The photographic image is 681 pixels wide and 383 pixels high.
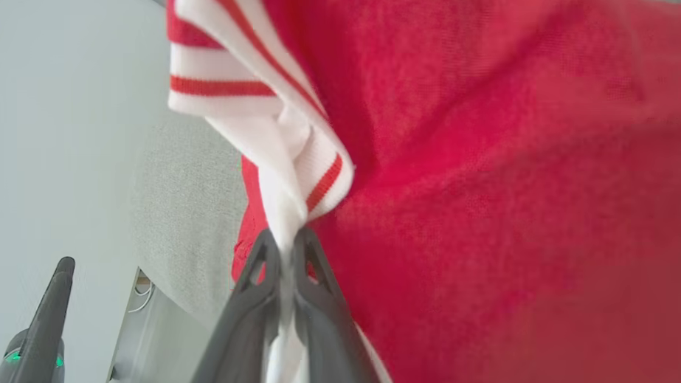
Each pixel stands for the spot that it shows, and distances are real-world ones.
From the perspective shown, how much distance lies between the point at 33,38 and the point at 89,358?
85.0 cm

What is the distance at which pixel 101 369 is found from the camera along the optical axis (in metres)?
0.978

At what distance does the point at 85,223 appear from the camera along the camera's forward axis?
2.795 feet

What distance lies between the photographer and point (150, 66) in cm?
89.4

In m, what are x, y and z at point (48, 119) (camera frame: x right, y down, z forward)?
(-0.674, -0.169, 0.764)

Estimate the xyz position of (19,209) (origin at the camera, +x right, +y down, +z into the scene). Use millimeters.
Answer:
(-751, 41, 762)

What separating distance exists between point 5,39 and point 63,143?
24.3cm

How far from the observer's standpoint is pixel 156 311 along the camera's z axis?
1055 millimetres

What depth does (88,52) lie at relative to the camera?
789 mm

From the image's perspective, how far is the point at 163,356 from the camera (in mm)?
971

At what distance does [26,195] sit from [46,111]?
20.3 centimetres

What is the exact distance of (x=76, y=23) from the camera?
2.493ft

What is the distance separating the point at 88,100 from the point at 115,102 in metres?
0.060

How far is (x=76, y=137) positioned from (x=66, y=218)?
20.3 cm

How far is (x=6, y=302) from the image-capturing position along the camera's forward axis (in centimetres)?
76.8

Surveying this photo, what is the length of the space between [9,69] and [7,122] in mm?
115

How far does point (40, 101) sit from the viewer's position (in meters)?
0.747

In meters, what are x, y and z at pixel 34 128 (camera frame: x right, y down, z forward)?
(-0.696, -0.146, 0.748)
